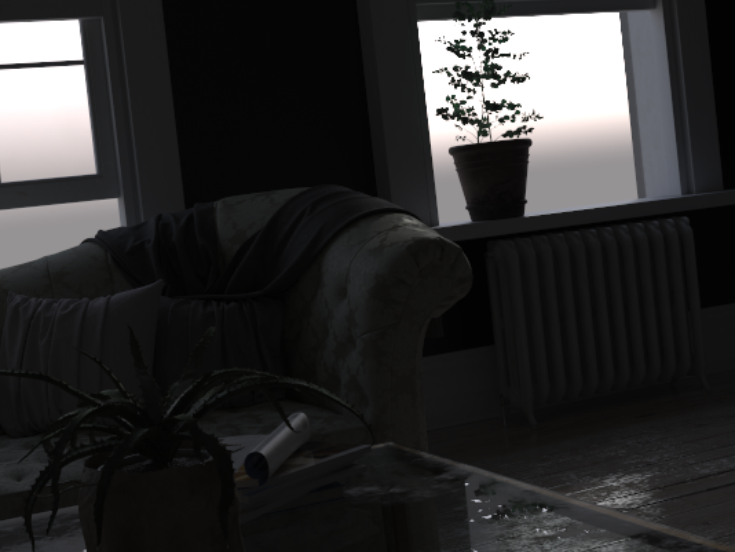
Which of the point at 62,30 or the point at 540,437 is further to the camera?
the point at 540,437

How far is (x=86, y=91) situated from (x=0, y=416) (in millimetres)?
1525

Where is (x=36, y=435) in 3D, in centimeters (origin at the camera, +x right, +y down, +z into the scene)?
(-103, 50, 377)

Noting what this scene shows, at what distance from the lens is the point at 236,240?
4220mm

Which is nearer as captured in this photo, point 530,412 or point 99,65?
point 99,65

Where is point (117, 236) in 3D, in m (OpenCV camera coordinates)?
(-0.89, -0.14, 4.33)

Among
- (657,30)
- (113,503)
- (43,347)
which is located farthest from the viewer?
(657,30)

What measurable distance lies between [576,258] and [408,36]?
123cm

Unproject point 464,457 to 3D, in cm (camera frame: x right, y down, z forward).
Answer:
(39, 72, 491)

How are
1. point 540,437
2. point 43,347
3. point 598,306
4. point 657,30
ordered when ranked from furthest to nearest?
point 657,30 > point 598,306 > point 540,437 > point 43,347

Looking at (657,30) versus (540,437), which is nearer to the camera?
(540,437)

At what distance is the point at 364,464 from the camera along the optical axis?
7.85 ft

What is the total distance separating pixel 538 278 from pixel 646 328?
23.2 inches

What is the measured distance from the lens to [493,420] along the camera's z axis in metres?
5.60

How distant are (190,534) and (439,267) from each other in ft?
6.96

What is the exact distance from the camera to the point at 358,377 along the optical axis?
3663mm

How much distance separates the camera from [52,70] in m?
4.77

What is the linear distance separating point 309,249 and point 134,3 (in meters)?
1.49

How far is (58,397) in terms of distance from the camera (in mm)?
3793

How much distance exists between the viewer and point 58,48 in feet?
15.7

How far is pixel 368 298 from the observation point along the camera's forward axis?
3626 millimetres

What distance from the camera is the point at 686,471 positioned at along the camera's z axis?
434cm

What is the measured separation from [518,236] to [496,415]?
840 mm
